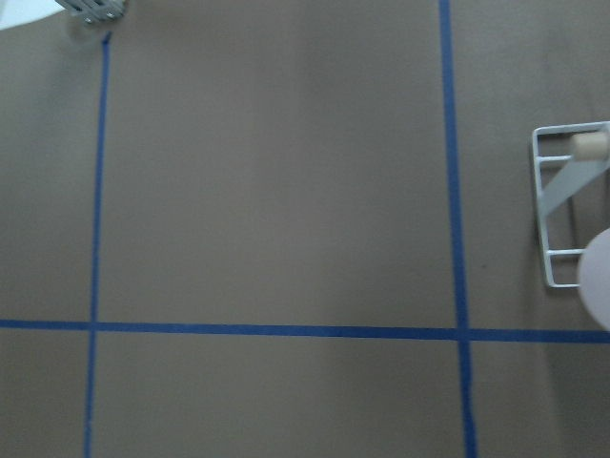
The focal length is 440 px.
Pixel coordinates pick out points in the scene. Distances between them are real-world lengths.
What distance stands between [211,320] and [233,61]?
28.0 centimetres

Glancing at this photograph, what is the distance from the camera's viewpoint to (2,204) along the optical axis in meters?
0.567

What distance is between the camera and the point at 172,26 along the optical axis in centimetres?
51.9

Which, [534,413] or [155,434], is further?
[155,434]

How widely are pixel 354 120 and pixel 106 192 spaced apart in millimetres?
300

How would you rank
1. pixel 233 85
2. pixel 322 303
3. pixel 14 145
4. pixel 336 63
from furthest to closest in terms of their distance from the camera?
pixel 14 145
pixel 233 85
pixel 336 63
pixel 322 303

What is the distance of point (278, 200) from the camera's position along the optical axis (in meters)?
0.444

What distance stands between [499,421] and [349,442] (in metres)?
0.127

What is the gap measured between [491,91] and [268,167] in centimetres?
22.1

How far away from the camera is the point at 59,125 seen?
1.818 ft

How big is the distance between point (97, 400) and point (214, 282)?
0.188 metres

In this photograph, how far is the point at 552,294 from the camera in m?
0.355

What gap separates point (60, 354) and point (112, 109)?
0.293 m

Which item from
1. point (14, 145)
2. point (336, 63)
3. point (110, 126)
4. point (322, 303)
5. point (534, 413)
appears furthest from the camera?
point (14, 145)

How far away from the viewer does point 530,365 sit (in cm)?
35.3

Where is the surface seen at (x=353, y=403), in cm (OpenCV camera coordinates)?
(4.2, 15.6, 39.2)

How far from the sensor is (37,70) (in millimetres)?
581

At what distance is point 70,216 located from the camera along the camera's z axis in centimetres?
52.7

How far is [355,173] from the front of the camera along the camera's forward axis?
422 mm

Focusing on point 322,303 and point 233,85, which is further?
point 233,85

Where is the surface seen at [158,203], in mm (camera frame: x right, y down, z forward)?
(-164, -26, 490)

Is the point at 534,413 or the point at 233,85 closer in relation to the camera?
the point at 534,413

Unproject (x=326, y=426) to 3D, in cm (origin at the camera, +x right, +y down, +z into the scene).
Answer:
(1.8, 17.9, 39.7)
